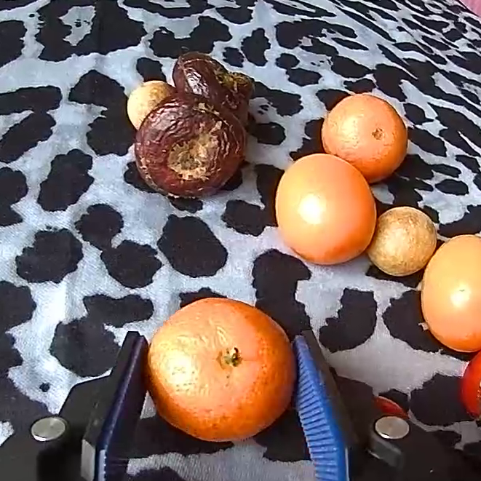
The dark wrinkled fruit at column 191, row 144 appears at a camera distance of 0.159 meters.
Taking depth into account, the dark wrinkled fruit at column 191, row 144 and the orange at column 219, row 361 are 0.085 meters apart.
The real width of the dark wrinkled fruit at column 191, row 144 is roughly 0.039 meters.
A grasp on the orange at column 219, row 361 requires a jaw opening of about 0.037 meters.
Seen from the camera, the orange at column 219, row 361 lies at a depth of 0.102 meters.
